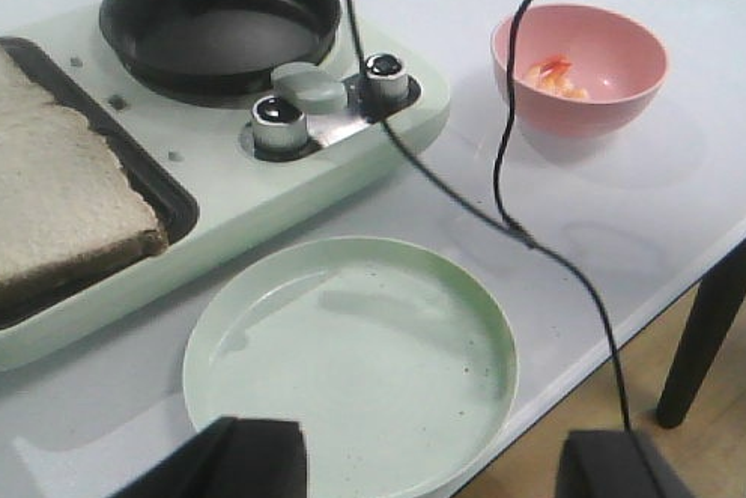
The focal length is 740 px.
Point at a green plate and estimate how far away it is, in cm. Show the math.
Position in the image: (369, 342)
Opposite edges: (232, 281), (481, 452)
Span in pixels = sqrt((481 - 232)^2 + (452 - 281)^2) = 302 px
True span: about 18.1 cm
Distance from the camera = focal length * true span / span in pixels = 740 * 18.1 / 302 = 44.4 cm
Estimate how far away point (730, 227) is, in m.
0.529
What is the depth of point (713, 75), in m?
0.650
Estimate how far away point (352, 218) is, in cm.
51.3
